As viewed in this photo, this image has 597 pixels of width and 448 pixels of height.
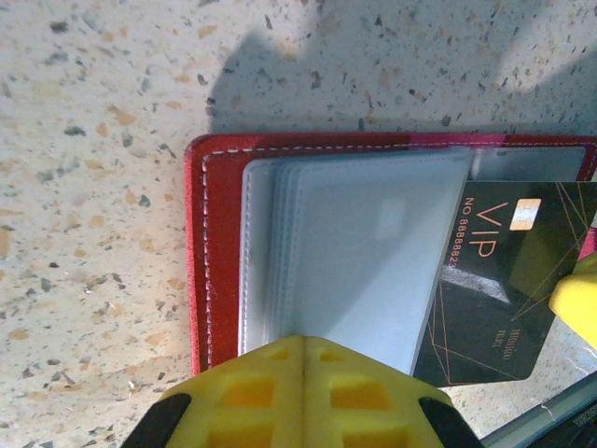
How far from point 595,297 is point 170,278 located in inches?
5.40

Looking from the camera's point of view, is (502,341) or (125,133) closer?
(125,133)

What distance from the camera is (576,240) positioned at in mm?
126

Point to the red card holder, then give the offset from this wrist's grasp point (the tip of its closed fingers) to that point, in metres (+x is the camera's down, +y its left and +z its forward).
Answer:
(219, 252), offset (-0.028, 0.018, -0.015)

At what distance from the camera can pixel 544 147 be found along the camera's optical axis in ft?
0.401

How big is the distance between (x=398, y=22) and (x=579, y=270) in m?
0.115

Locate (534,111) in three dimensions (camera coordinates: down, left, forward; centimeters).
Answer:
(-3.9, -8.2, 12.4)

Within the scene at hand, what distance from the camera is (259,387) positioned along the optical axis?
7.1 cm

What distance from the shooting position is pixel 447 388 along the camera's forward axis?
17.4 centimetres

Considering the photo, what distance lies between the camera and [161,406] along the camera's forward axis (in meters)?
0.060

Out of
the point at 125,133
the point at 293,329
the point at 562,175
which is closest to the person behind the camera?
the point at 125,133

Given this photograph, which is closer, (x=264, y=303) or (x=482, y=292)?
(x=264, y=303)

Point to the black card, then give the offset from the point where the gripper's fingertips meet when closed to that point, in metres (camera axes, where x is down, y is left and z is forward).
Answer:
(494, 280), offset (-0.015, -0.066, 0.031)

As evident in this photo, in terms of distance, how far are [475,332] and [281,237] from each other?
95 mm

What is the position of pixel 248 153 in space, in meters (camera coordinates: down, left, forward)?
(-0.014, 0.010, 0.074)

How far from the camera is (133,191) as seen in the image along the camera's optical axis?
70 mm

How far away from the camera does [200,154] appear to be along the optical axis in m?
0.070

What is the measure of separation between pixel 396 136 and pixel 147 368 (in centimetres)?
8.4

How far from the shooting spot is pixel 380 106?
3.60 inches
